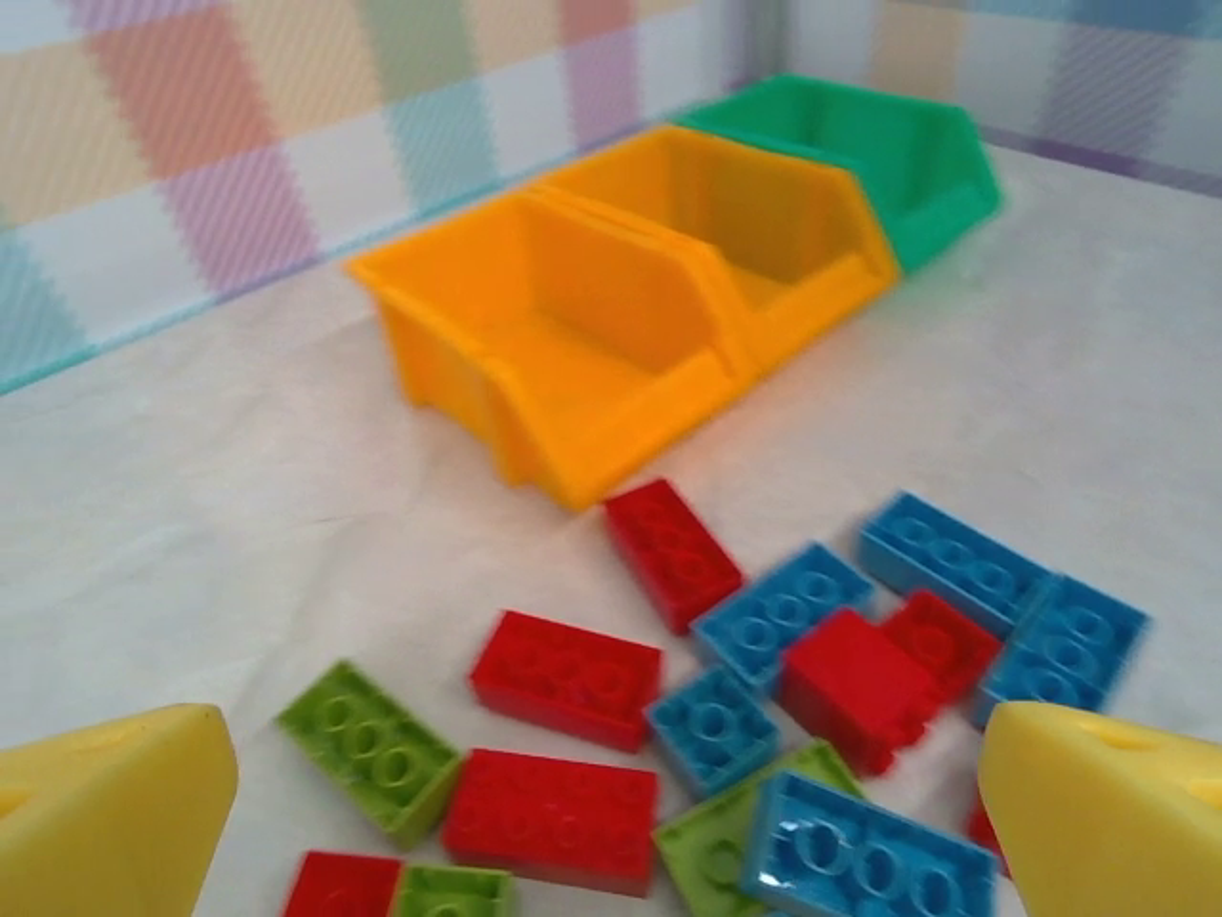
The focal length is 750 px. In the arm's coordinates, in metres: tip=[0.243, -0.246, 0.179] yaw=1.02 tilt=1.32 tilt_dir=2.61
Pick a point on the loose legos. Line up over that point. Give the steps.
Loose legos: at (764, 688)
Spot straight below the gripper: below the picture
Offset right in the picture ≈ 0.044 m
Offset up in the picture ≈ 0.095 m
Picture right, in the arm's axes = (cos(yaw), sin(yaw)) = (cos(1.02), sin(1.02)) = (0.523, 0.852)
Picture up, in the arm's axes = (-sin(yaw), cos(yaw)) = (-0.852, 0.523)
Move = offset right × picture right + offset up × picture up = 0.044 × (0.523, 0.852) + 0.095 × (-0.852, 0.523) = (-0.058, 0.087) m
Goal = tip + move = (0.243, -0.246) + (-0.058, 0.087) = (0.185, -0.159) m
Distance to move = √((-0.058)² + 0.087²) = 0.105 m
Already lined up (within 0.02 m)? 0.105 ≥ 0.02, so no
